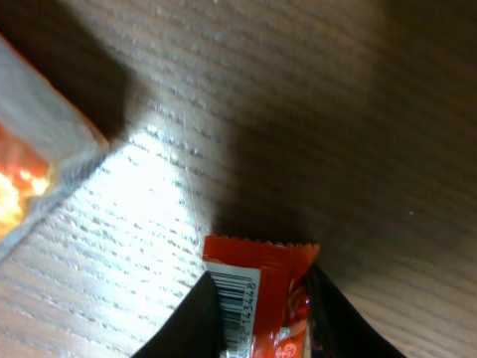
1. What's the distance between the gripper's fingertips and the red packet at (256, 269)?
about 1.7 cm
